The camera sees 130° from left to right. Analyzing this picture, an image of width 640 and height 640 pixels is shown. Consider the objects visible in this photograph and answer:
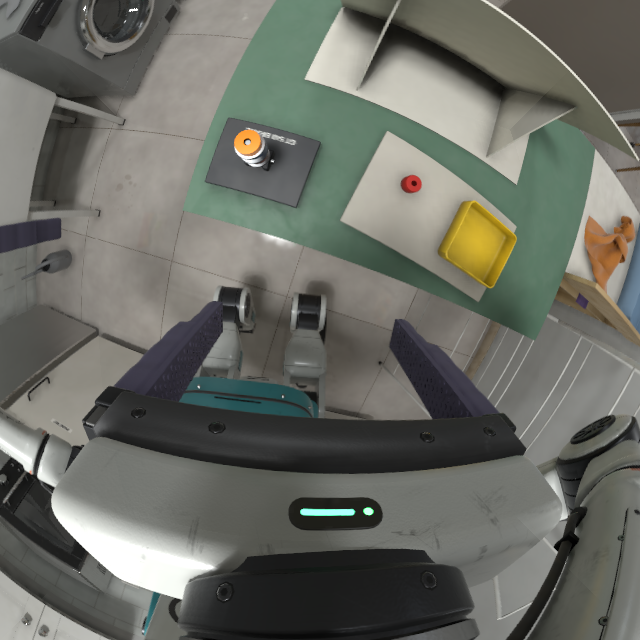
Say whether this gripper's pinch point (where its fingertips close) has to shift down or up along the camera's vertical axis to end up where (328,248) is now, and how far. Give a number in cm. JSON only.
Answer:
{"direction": "up", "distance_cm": 11.6}

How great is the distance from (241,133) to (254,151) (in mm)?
28

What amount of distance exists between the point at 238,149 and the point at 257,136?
26 millimetres

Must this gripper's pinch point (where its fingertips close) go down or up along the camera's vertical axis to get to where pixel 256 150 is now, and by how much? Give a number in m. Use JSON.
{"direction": "up", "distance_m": 0.193}

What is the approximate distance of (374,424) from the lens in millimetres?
77

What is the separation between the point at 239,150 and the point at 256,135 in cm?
2.6

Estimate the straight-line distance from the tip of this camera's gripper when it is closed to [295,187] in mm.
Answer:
264

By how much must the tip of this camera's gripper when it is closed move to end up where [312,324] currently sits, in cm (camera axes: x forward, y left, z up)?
(66.7, 1.5, -1.0)

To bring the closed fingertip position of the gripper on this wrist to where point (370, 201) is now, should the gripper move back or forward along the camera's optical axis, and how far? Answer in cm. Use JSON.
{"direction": "forward", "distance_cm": 19.5}

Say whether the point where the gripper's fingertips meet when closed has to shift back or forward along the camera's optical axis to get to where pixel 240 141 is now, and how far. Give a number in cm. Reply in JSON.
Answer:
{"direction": "forward", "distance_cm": 5.4}

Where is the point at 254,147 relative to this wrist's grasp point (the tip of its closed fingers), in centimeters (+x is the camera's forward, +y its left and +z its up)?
(5.8, 6.4, 19.5)

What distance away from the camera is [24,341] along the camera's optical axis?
2.858 ft

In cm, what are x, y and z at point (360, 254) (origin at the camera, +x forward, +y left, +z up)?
(44.0, -6.5, 10.5)

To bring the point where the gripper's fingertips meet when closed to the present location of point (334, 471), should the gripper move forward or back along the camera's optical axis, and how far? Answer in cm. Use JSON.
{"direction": "back", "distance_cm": 14.8}

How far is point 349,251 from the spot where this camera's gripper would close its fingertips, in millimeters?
261

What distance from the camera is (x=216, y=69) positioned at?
89.8cm

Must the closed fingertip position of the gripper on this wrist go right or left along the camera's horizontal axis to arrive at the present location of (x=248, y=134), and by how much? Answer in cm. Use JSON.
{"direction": "left", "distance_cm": 7.1}

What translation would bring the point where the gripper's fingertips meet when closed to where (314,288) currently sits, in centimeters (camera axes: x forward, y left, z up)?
(110.9, 1.7, 15.2)

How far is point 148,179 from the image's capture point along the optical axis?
42.12 inches

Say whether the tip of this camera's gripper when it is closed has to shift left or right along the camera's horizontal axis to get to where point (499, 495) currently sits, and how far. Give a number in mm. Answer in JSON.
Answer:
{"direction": "right", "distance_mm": 52}
